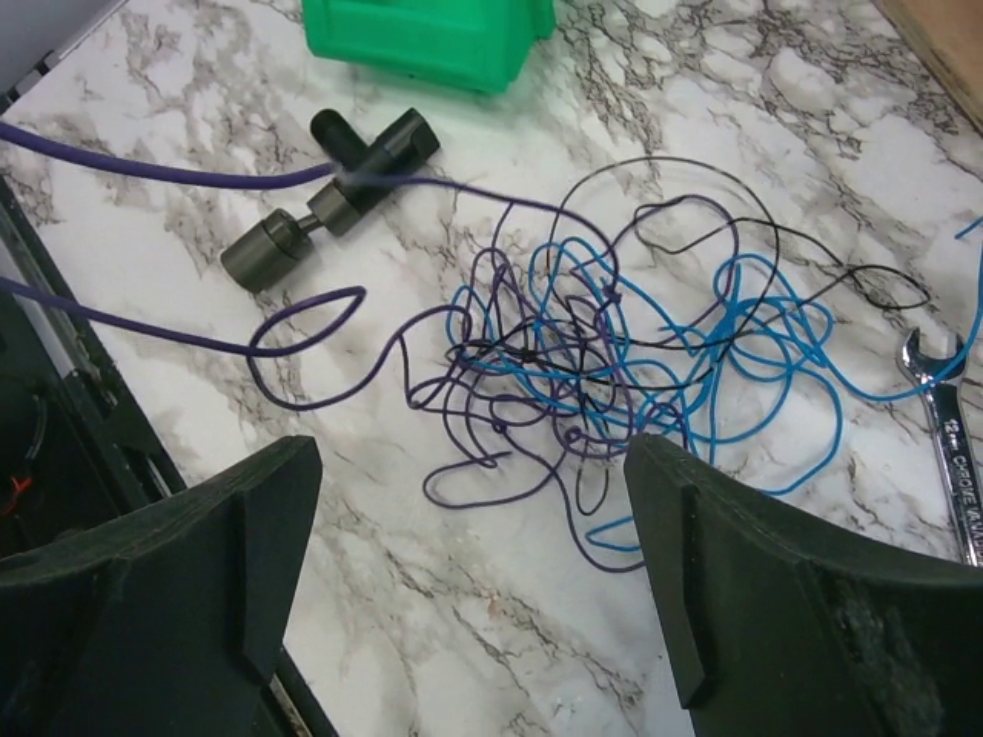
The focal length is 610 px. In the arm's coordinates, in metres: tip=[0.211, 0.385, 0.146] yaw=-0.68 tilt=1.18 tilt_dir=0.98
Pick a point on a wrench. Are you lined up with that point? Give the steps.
Wrench: at (949, 438)
Where the gripper would land if lowered straight down: (546, 498)
Gap right in the image: about 0.163 m
Gap up in the image: about 0.018 m
Image right, in the arm's axes = (cos(yaw), sin(yaw)) = (cos(-0.68), sin(-0.68)) = (0.778, -0.629)
Image up, in the arm's axes = (-sin(yaw), cos(yaw)) = (0.629, 0.778)
Move = gap right * image right + gap up * image up = 0.163 * (0.778, -0.629) + 0.018 * (0.629, 0.778) = (0.138, -0.089) m
Goal = tip + move = (0.211, 0.385) + (0.138, -0.089) = (0.349, 0.296) m
Length of the move = sqrt(0.138^2 + (-0.089)^2) = 0.164 m
Lined up (within 0.02 m)? 0.164 >= 0.02, so no
